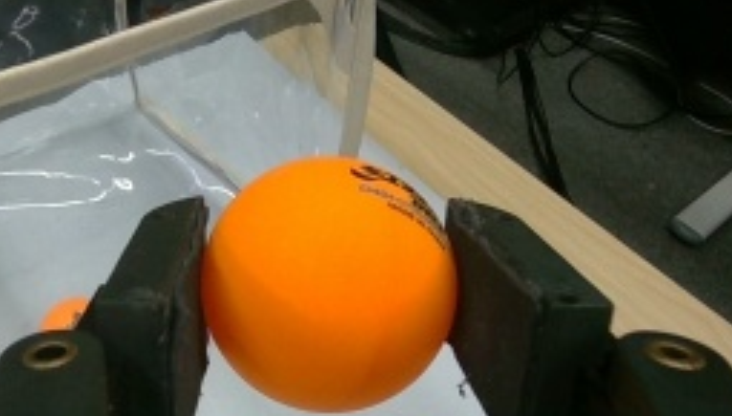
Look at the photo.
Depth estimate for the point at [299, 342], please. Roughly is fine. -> ~78 millimeters
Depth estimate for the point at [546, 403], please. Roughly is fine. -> ~75 millimeters
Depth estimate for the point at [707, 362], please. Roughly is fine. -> ~70 millimeters
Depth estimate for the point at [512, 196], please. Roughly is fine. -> ~498 millimeters
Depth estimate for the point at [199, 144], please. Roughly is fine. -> ~442 millimeters
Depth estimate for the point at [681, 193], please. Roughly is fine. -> ~1478 millimeters
